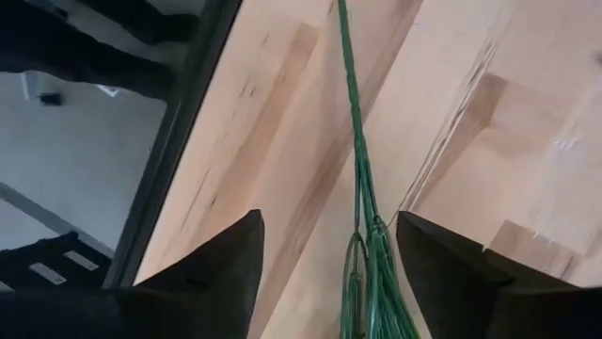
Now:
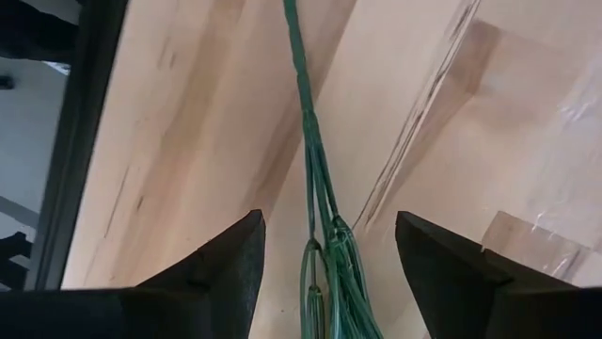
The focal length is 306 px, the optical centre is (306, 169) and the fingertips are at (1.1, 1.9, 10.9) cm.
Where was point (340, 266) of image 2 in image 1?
[378, 254]
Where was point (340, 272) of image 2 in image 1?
[379, 259]
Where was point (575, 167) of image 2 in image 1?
[567, 187]
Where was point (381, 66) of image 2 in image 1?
[414, 103]
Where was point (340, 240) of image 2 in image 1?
[379, 233]
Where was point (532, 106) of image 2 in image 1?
[533, 138]
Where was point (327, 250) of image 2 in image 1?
[369, 241]
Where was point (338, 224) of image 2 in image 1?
[377, 222]
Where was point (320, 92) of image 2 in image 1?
[366, 121]
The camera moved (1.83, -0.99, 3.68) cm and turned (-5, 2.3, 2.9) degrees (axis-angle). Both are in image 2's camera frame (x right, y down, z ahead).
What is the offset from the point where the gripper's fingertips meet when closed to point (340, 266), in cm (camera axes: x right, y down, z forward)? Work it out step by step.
In image 1: (378, 254)
Lens distortion: small
Without the rotation = (378, 254) rotated by (5, -2.3, -2.9) degrees = (367, 222)
Shift in y = 222 - 266 = -44 px
Pixels from centre = 222 - 169 = 53 px
Depth = (focal length * move down - pixels from centre * move ahead) / shift = (306 * (-0.99) - 53 * 3.68) / (-44) = (-302.94 - 195.04) / (-44) = -497.98 / (-44) = 11.3 cm
Right of the camera = (x - centre x) * depth / focal length = (340 - 306) * 11.3 / 306 = 1.3 cm
Down from the camera = (y - centre y) * depth / focal length = (266 - 169) * 11.3 / 306 = 3.6 cm
From the fingertips = (right, down, depth) - fingertips = (1.3, 3.6, 11.3) - (1.1, 1.9, 10.9) = (0.2, 1.7, 0.4) cm
Would the fingertips close on that exact spot? maybe
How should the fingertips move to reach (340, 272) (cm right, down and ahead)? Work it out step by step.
In image 1: (379, 259)
Lens distortion: small
Without the rotation = (379, 259) rotated by (5, -2.3, -2.9) degrees = (368, 227)
Shift in y = 227 - 272 = -45 px
Pixels from centre = 227 - 169 = 58 px
Depth = (focal length * move down - pixels from centre * move ahead) / shift = (306 * (-0.99) - 58 * 3.68) / (-45) = (-302.94 - 213.44) / (-45) = -516.38 / (-45) = 11.5 cm
Right of the camera = (x - centre x) * depth / focal length = (340 - 306) * 11.5 / 306 = 1.3 cm
Down from the camera = (y - centre y) * depth / focal length = (272 - 169) * 11.5 / 306 = 3.9 cm
From the fingertips = (right, down, depth) - fingertips = (1.3, 3.9, 11.5) - (1.1, 1.9, 10.9) = (0.2, 2.0, 0.6) cm
Would the fingertips close on that exact spot? no
